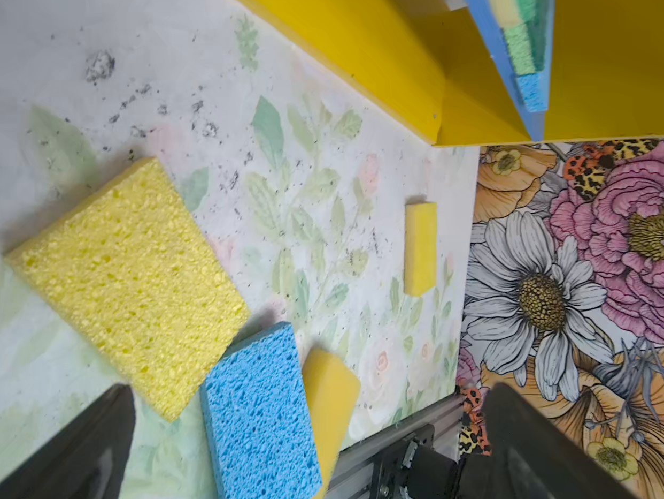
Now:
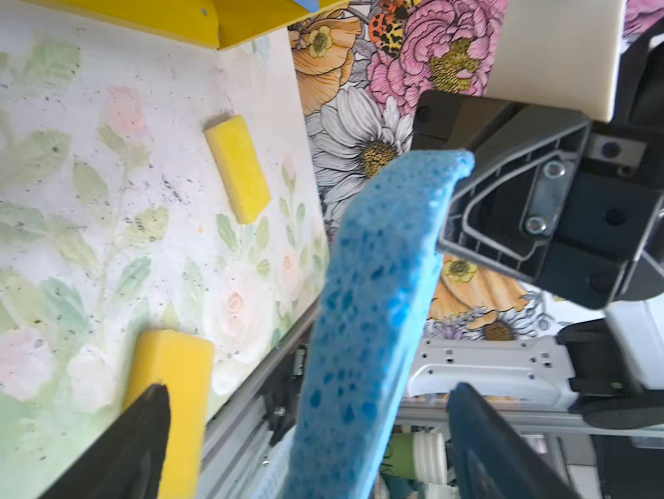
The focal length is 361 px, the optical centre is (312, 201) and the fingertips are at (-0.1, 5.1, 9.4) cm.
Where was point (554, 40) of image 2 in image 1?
out of view
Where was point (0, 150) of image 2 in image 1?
[310, 172]
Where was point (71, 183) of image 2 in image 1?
[330, 210]
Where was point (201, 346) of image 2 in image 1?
[353, 382]
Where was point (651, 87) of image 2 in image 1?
out of view
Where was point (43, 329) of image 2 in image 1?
[288, 303]
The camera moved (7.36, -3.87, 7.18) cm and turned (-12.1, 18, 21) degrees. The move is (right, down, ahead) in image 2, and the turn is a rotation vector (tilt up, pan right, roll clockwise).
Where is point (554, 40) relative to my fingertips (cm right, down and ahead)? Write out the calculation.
Same point in image 1: out of view, so can't triangulate
Depth: about 14.5 cm
Right of the camera: about 9.8 cm
Down from the camera: about -6.0 cm
Offset = (right, down, depth) - fingertips = (9.8, -6.0, 14.5) - (-0.1, 5.1, 9.4) = (9.9, -11.1, 5.1) cm
Is that point where the fingertips would close? no
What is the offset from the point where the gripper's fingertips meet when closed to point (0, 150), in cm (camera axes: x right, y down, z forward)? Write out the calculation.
Same point in image 1: (310, 172)
Lens distortion: small
With the camera's turn undone = (310, 172) rotated by (12.1, -18, -21) degrees = (166, 115)
Parallax in x = 166 - 0 = 166 px
Pixels from centre = 166 - 312 = -146 px
Depth = (focal length * move right - pixels from centre * move ahead) / parallax = (361 * 7.36 - (-146) * 7.18) / 166 = (2656.96 - (-1048.28)) / 166 = 3705.24 / 166 = 22.3 cm
Right of the camera: about -19.3 cm
Down from the camera: about -2.9 cm
Offset = (right, down, depth) - fingertips = (-19.3, -2.9, 22.3) - (-0.1, 5.1, 9.4) = (-19.2, -8.0, 12.9) cm
Is that point where the fingertips would close? no
